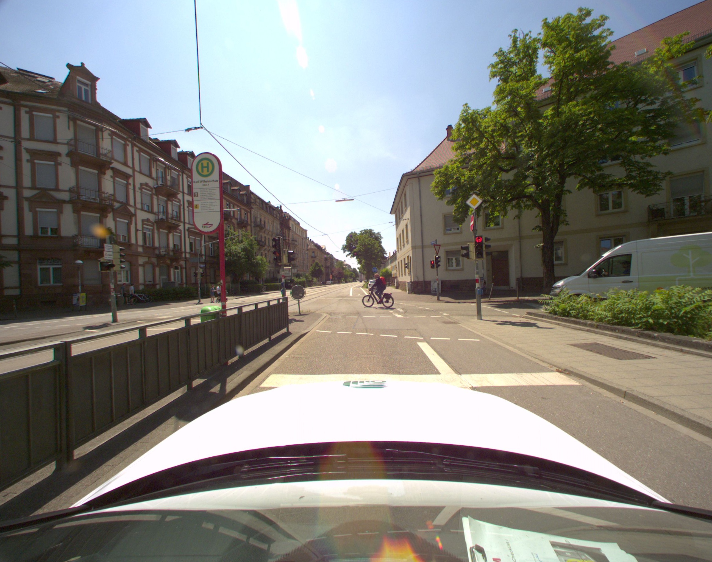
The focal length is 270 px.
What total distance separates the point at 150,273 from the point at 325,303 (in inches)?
853

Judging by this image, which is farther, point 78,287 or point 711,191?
point 78,287

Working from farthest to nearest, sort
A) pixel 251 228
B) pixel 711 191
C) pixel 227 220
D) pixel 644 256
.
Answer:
pixel 251 228 > pixel 711 191 > pixel 644 256 > pixel 227 220

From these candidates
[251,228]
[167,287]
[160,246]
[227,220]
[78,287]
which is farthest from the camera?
[251,228]

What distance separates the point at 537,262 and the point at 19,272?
38.1 m

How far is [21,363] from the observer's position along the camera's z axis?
18.0ft

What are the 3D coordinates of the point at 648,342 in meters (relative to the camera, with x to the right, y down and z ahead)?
(5.75, 1.24, 5.32)

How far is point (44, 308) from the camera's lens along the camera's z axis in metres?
20.1

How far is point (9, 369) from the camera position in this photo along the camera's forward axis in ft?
17.0

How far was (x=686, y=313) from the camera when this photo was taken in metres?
5.43

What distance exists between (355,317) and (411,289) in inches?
524

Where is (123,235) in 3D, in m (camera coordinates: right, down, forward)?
(-21.72, -3.98, 24.41)

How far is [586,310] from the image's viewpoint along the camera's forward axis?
7.54 meters

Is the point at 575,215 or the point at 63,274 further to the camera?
the point at 63,274

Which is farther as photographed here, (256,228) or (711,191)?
(256,228)

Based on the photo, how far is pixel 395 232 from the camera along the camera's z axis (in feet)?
115

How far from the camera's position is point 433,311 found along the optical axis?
480 inches

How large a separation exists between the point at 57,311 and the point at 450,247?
29.1m

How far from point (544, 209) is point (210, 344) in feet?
59.7

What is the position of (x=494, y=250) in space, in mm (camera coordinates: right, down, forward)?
(10570, -2288, 21097)

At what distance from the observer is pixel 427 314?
11602 millimetres

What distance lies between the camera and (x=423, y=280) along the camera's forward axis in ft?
74.9

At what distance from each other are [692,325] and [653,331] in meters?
0.55
